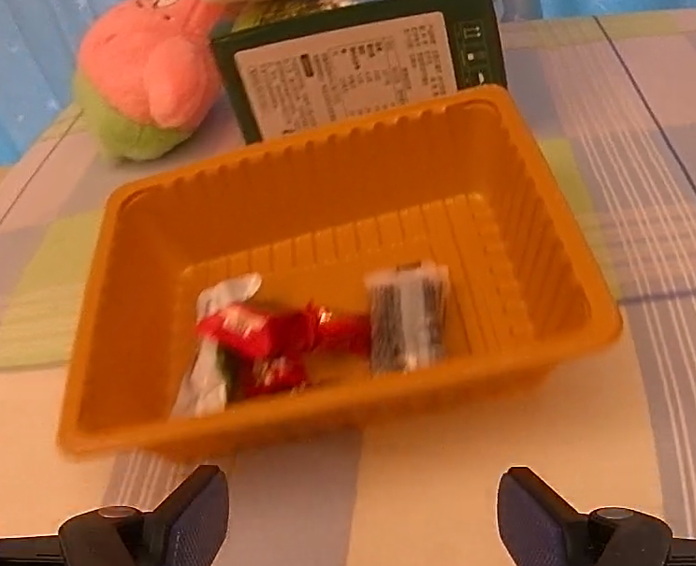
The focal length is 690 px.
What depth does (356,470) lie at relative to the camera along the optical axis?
1.125ft

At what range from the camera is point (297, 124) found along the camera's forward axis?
52.0 cm

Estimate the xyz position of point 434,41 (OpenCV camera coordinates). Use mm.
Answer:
(60, -169, 468)

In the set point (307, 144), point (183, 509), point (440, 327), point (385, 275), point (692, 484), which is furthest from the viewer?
point (307, 144)

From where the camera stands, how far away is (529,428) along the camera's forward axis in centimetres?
33.5

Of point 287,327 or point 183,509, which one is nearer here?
point 183,509

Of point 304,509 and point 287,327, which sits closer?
point 304,509

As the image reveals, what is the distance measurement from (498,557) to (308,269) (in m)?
0.228

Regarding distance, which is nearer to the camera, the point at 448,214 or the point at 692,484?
the point at 692,484

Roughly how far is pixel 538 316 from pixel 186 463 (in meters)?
0.208

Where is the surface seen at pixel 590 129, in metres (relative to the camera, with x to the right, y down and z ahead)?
(0.184, -0.118, 0.503)

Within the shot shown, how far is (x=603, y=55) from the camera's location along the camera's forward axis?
584mm

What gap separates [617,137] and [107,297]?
0.373m

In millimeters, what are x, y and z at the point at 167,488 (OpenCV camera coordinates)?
(-99, 112, 363)

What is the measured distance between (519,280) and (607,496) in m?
0.145

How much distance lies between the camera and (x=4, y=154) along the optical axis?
4.398ft

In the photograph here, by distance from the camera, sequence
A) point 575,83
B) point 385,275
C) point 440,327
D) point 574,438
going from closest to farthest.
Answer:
point 574,438 → point 440,327 → point 385,275 → point 575,83

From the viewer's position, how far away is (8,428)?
0.425 m

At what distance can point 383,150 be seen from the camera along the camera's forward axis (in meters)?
0.446

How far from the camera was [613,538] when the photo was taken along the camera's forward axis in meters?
0.085

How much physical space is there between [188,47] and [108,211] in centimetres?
19.5

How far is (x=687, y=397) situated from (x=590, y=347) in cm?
8.1

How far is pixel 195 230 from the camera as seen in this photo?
47.1 cm
